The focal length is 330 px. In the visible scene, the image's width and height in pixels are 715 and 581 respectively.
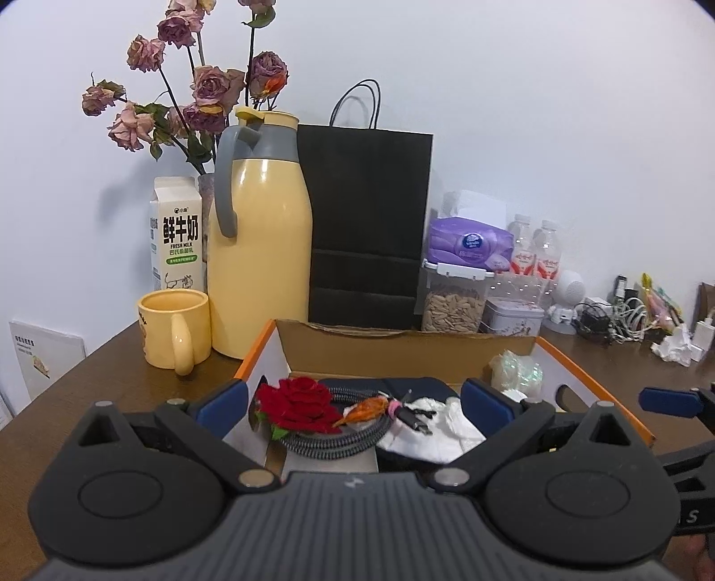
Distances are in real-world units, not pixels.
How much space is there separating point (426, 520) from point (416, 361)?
34.0 centimetres

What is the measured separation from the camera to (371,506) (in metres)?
0.052

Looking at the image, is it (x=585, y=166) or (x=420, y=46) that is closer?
(x=420, y=46)

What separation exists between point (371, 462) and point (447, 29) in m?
0.741

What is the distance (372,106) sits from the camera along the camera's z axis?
552mm

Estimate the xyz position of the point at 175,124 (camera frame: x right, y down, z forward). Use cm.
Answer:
(-30.4, -29.6, 44.9)

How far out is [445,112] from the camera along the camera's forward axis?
55.5cm

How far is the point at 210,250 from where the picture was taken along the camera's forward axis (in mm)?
385

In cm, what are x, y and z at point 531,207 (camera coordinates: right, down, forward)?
(36.6, -18.9, 60.6)

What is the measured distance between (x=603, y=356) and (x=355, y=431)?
556mm

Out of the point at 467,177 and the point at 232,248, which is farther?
the point at 467,177

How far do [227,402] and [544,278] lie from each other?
650mm

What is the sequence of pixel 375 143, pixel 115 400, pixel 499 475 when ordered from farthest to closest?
pixel 375 143
pixel 115 400
pixel 499 475

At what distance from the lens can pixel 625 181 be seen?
58.3 cm

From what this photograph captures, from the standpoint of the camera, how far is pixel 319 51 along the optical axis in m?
0.514

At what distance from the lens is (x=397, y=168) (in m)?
0.483

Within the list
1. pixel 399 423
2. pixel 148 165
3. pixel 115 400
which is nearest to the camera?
pixel 399 423

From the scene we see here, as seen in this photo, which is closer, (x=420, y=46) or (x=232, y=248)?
(x=232, y=248)

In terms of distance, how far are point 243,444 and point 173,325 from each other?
184mm

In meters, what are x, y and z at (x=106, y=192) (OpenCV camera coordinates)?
(-0.569, -0.242, 0.578)

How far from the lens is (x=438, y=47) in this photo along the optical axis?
51.1 cm

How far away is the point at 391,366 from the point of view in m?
0.381

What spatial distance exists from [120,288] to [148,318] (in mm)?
430
